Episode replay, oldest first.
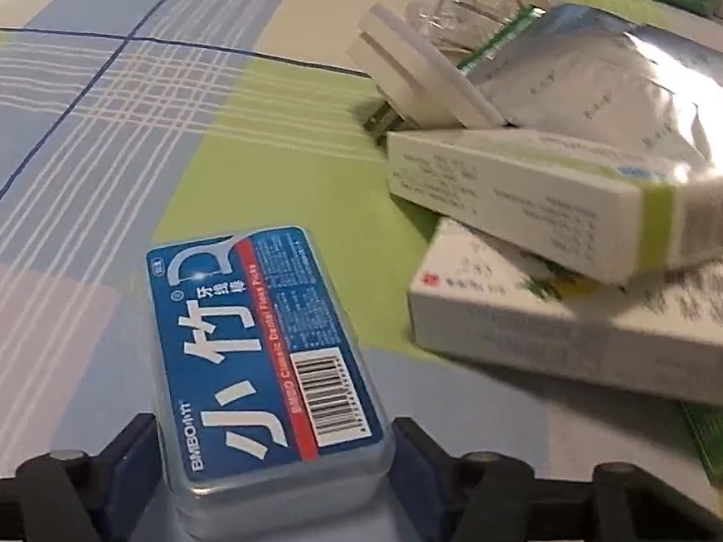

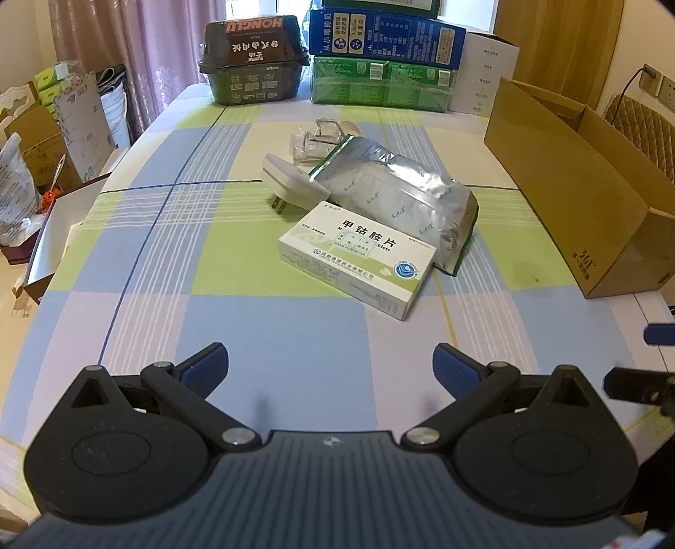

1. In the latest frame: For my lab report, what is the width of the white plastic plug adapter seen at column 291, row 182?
3.2 cm
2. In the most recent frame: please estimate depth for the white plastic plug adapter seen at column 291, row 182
28.1 cm
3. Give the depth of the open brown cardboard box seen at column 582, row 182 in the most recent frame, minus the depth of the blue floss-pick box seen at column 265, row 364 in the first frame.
10.3 cm
